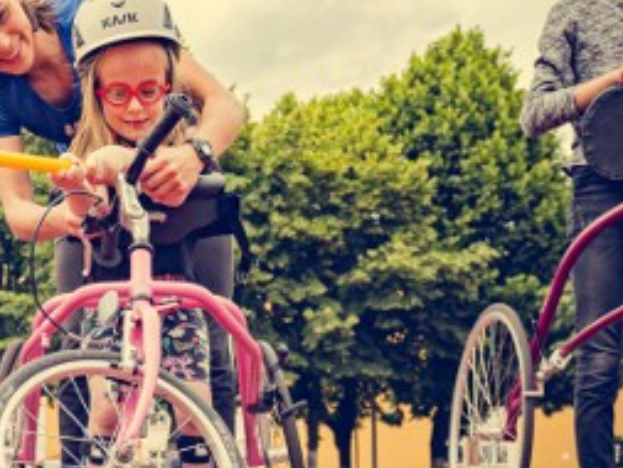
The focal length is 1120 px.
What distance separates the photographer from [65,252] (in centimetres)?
425

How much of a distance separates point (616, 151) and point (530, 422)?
1.18m

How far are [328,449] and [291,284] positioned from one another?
125ft

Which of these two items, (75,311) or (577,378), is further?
(577,378)

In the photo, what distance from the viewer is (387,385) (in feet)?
91.2

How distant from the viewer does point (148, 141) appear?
123 inches

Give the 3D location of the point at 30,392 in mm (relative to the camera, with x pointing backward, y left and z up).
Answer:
(-2902, 737, -419)

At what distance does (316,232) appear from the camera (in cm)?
2581

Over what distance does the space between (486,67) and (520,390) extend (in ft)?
84.5

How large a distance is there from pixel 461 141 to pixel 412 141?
1.23 m

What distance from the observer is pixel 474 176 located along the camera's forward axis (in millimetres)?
28811

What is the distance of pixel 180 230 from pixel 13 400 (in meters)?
1.13

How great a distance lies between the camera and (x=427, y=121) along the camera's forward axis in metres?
29.3

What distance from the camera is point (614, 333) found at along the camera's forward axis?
488cm

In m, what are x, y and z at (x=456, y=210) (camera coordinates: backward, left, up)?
(-29.06, -3.63, 0.61)

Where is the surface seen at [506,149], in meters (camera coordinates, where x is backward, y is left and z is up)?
(-28.45, -4.75, 2.11)

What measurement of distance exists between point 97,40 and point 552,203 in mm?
25593

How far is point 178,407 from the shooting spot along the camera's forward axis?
3.09 meters

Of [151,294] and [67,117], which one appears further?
[67,117]

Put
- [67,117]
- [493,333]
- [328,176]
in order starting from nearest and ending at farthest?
[67,117] → [493,333] → [328,176]

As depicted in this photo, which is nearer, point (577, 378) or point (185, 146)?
point (185, 146)

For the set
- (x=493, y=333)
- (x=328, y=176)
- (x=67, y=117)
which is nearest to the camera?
(x=67, y=117)

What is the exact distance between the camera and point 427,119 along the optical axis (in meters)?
29.3
